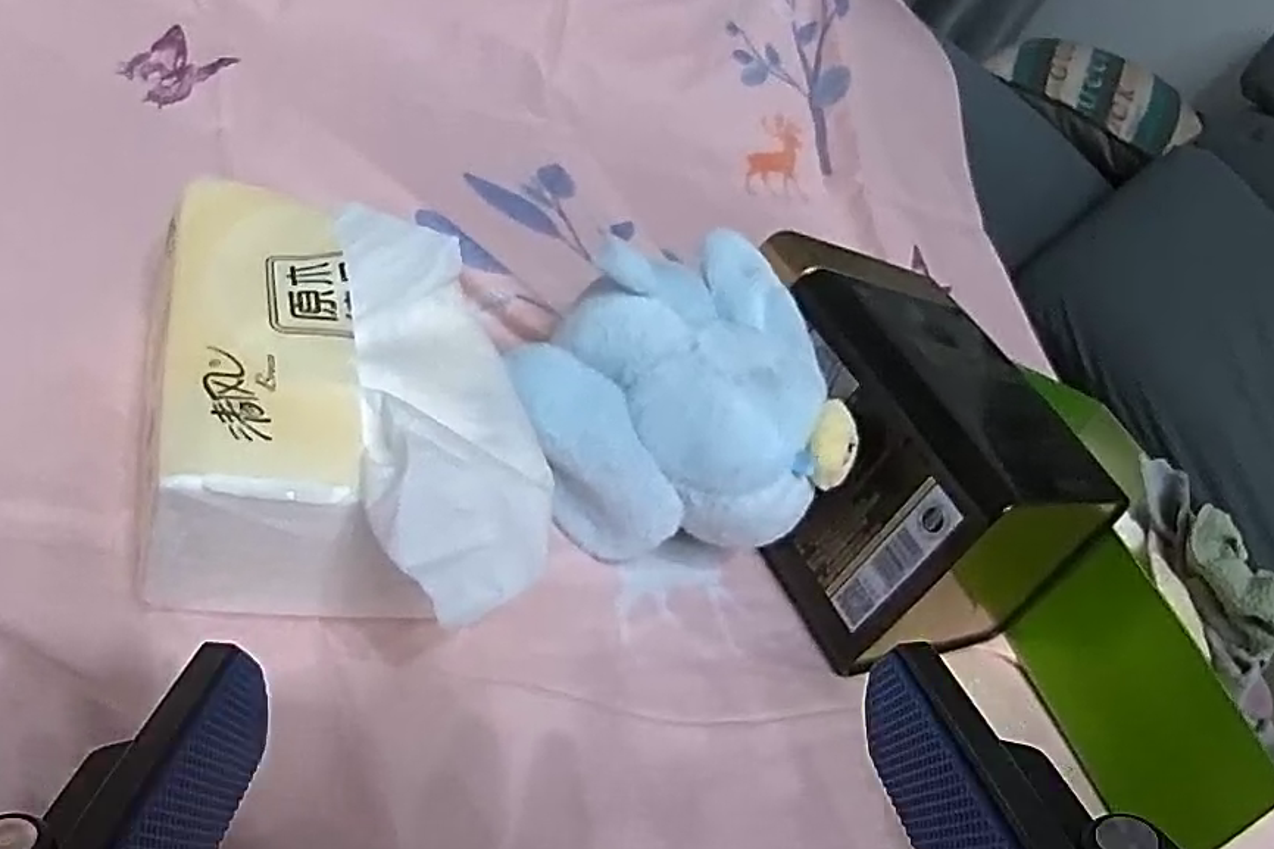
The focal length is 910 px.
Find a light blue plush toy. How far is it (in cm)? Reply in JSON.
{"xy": [680, 408], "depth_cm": 26.9}
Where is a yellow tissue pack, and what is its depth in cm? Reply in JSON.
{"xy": [255, 448], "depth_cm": 18.8}
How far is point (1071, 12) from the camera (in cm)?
135.7
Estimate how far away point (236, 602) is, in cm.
20.8
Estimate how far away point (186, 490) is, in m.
0.179
